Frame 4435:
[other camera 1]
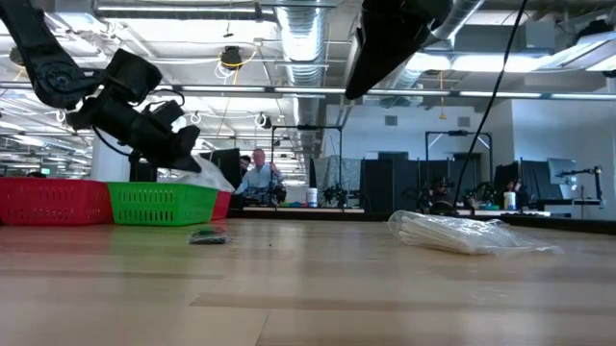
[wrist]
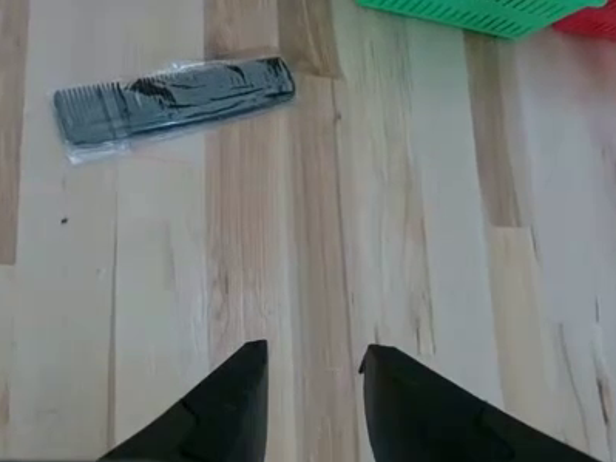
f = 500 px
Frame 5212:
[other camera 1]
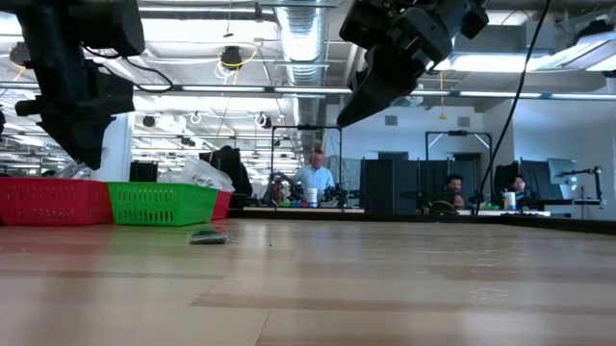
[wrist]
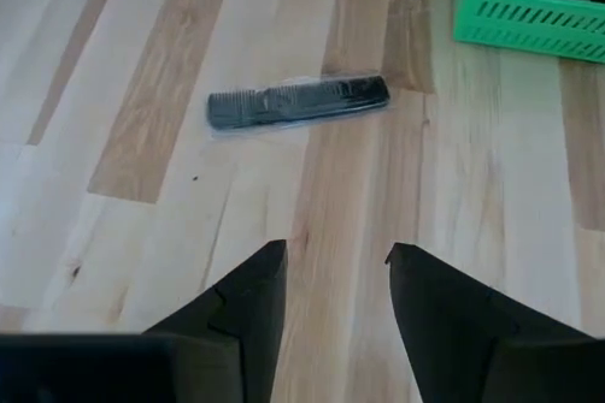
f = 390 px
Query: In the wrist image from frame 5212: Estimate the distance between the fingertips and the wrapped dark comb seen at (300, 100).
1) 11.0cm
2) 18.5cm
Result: 2)
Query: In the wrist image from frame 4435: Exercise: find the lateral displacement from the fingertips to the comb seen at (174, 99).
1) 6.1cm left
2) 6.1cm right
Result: 1)
